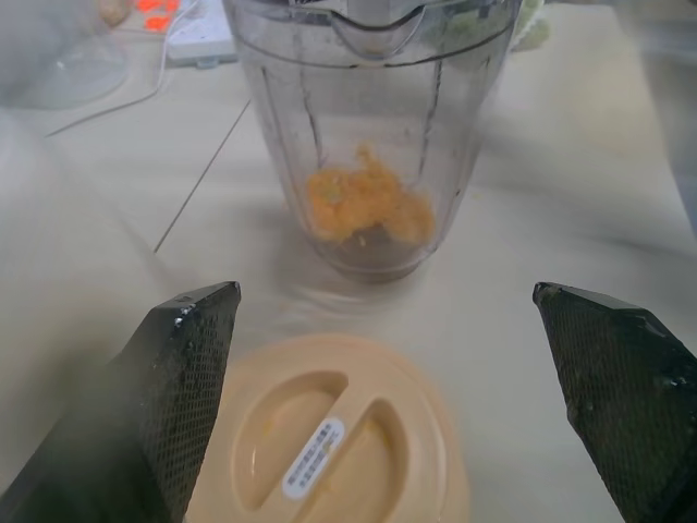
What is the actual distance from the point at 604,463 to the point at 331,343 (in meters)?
0.165

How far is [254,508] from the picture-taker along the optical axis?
0.177 m

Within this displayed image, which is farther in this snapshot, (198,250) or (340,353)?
(198,250)

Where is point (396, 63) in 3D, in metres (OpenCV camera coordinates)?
(0.016, -0.065, 0.140)

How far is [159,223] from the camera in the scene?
1.057ft

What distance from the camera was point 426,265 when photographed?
11.15 inches

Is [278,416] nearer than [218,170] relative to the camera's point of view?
Yes

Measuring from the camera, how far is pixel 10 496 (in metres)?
0.050

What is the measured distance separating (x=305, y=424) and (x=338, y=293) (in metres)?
0.091

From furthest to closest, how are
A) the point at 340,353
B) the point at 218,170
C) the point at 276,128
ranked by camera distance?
the point at 218,170 → the point at 340,353 → the point at 276,128

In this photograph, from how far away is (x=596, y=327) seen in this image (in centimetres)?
7.6

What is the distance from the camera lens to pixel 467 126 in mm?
188

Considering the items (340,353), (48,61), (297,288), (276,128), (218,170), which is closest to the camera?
(276,128)

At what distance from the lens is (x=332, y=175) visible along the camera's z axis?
197 millimetres

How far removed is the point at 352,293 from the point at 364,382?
2.96 inches

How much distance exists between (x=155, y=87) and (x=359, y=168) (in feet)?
1.182

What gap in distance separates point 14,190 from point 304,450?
14.8 centimetres

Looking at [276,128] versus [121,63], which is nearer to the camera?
[276,128]

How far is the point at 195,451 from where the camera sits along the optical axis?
71mm

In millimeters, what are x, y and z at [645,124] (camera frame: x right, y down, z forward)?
(265, -121, 372)

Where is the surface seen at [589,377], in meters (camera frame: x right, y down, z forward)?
(0.045, 0.022, 0.078)

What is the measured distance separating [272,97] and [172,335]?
12.9 cm

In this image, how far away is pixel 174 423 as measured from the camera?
6.4cm
